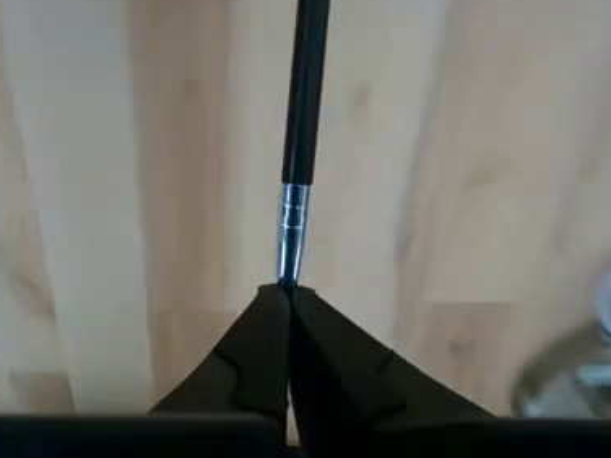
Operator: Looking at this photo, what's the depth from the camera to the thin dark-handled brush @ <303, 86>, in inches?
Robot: 4.2 inches
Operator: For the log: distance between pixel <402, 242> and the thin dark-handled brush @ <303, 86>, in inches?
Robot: 5.6 inches
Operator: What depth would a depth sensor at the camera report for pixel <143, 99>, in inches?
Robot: 7.5 inches
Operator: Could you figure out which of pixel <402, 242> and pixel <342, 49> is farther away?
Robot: Pixel <402, 242>
